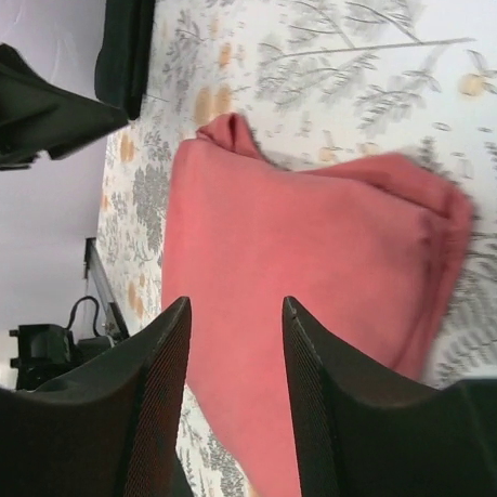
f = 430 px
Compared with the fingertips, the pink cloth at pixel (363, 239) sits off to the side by 2.2 in right.
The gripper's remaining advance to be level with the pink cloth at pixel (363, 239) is 1.7 in.
